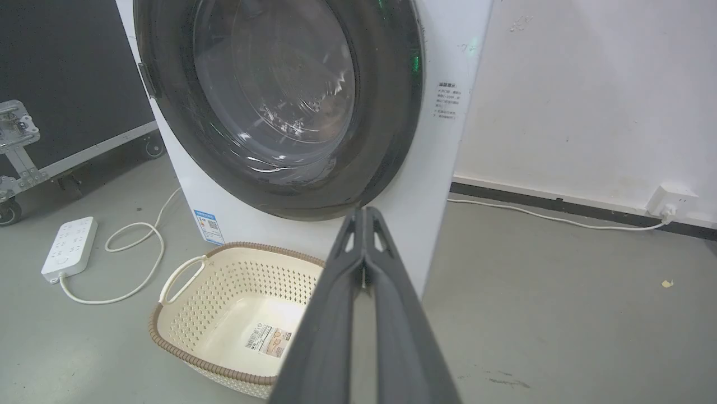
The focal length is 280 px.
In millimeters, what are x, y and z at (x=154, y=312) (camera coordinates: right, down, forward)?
(-340, 189, 451)

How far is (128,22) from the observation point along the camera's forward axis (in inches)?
18.09

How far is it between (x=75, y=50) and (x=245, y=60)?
0.866m

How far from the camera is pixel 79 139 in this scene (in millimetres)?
919

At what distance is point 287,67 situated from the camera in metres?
0.445

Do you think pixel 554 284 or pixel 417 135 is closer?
pixel 417 135

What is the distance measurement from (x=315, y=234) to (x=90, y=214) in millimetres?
909

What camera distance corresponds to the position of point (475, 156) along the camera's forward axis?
0.934 meters

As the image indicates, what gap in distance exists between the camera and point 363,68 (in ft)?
1.129

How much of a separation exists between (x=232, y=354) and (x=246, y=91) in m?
0.515

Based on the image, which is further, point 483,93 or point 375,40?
point 483,93

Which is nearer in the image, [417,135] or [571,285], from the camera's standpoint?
[417,135]

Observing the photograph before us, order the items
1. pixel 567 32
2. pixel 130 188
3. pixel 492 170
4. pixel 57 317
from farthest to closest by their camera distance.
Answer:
pixel 130 188 → pixel 492 170 → pixel 567 32 → pixel 57 317

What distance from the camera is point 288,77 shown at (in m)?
0.456

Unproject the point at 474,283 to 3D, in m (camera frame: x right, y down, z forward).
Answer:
(0.303, 0.214, 0.700)

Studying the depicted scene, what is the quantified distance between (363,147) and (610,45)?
766 millimetres

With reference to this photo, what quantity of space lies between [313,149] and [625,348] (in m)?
0.775

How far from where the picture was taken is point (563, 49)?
0.702m

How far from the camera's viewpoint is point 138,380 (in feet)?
1.644

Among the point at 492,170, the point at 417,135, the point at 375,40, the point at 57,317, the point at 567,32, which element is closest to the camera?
the point at 375,40

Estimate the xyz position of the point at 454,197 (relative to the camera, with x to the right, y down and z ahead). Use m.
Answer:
(0.356, -0.009, 1.003)

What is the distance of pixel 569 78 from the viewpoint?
0.731 meters

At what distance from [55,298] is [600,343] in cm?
128.7
